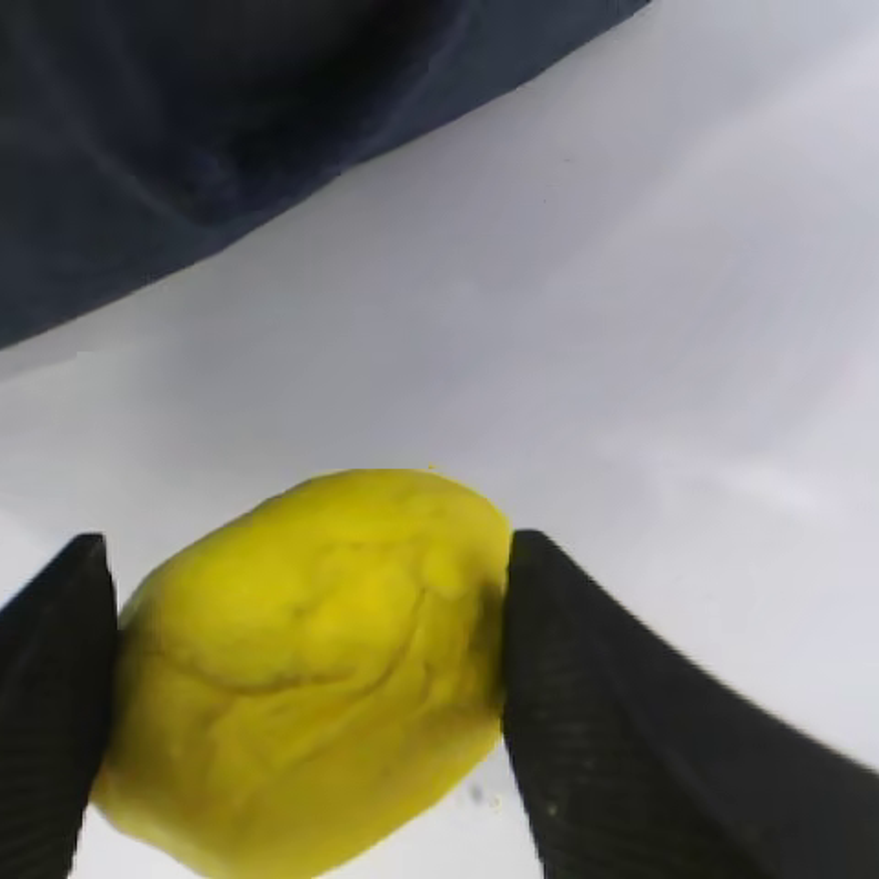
In the gripper frame, how far must I translate up or down so I'm aligned with the lemon at (312,680)? Tell me briefly. Answer: A correction of 0.1cm down.
